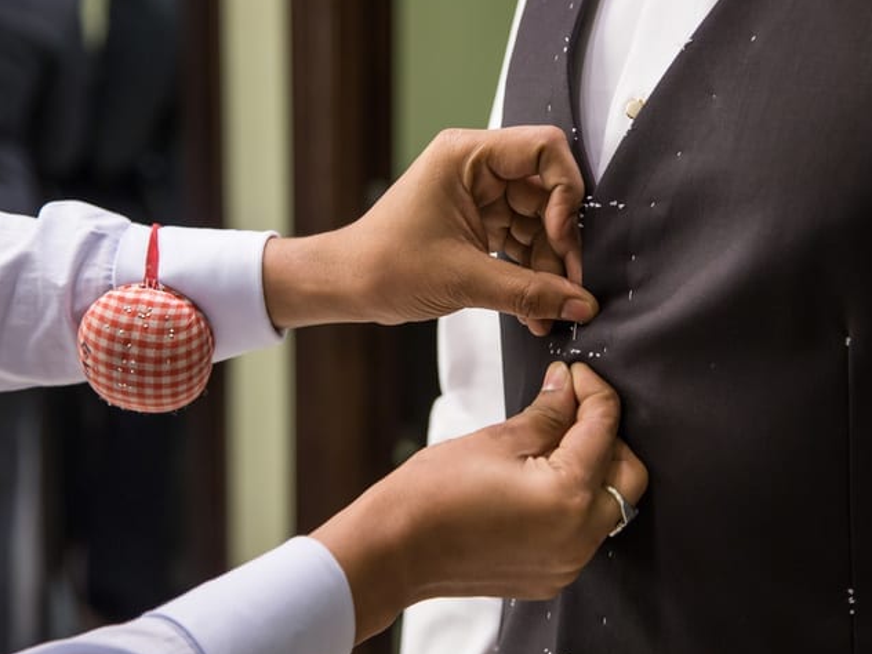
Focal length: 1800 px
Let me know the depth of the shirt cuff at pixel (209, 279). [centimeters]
about 91.7 cm
